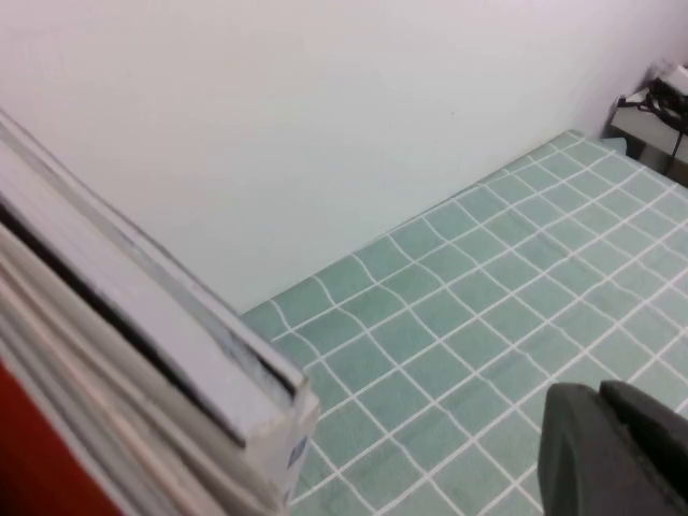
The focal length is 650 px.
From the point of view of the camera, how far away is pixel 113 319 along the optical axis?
159 mm

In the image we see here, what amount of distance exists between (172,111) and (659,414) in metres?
0.345

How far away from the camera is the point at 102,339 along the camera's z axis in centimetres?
15.7

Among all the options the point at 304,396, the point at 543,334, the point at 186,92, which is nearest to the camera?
the point at 304,396

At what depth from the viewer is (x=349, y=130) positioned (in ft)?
1.739

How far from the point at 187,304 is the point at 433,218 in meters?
0.566

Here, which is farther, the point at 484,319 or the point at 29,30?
the point at 484,319

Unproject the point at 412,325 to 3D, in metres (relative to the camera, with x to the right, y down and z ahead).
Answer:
(0.059, 0.055, 0.585)

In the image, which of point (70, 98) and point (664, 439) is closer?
point (664, 439)

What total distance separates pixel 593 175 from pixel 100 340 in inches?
30.74

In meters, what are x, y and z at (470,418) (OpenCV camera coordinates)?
(0.098, 0.123, 0.519)

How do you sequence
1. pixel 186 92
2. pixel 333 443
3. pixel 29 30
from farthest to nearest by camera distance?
pixel 333 443, pixel 186 92, pixel 29 30

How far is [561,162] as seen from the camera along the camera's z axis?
84.2 cm

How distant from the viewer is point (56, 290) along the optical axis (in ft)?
0.548

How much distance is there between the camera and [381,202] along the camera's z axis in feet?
2.088

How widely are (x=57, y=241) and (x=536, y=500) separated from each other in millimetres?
410

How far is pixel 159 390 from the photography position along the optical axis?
148mm

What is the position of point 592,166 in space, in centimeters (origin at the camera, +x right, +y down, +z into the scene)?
(31.8, -12.6, 85.0)

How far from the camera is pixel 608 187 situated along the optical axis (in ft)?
2.676

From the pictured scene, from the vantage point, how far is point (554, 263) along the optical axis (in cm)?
68.4

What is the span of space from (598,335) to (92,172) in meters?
0.464
